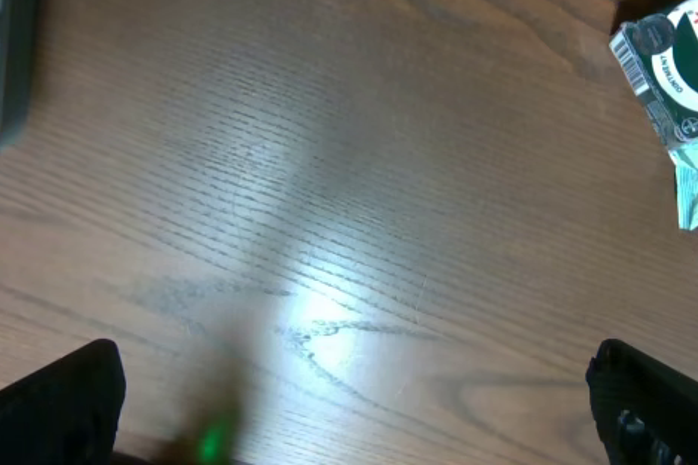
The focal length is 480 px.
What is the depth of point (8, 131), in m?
0.26
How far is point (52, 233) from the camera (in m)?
0.29
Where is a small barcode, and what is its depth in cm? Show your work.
Pixel: (630, 63)
Endpoints: (615, 36), (644, 91)
Apparent size = sqrt((644 - 615)^2 + (91 - 36)^2) = 62 px
True size: about 3.0 cm
Distance from the camera = focal length * true size / apparent size = 480 * 3.0 / 62 = 23.2 cm
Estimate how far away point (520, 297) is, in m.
0.30
